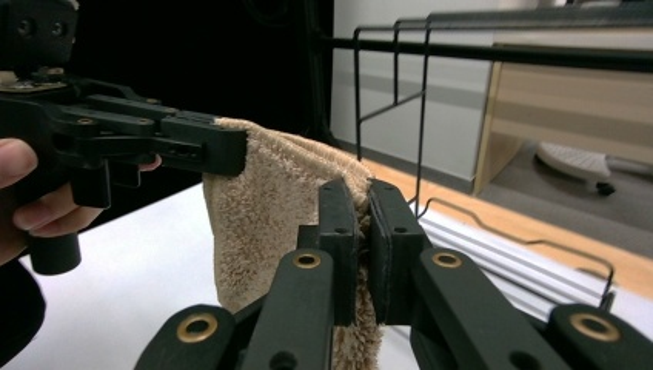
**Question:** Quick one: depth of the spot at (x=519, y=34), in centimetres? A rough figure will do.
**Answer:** 115

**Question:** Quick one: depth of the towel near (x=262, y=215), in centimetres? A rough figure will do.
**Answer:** 17

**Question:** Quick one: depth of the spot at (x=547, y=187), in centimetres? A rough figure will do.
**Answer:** 158

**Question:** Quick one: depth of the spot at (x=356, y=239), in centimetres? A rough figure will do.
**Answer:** 8

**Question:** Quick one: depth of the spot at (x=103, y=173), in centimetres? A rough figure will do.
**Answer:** 16

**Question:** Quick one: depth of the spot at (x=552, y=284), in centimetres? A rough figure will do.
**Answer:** 36

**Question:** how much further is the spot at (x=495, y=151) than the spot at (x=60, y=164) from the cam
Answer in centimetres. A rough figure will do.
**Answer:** 142

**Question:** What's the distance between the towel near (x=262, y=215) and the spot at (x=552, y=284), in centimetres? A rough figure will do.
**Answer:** 35

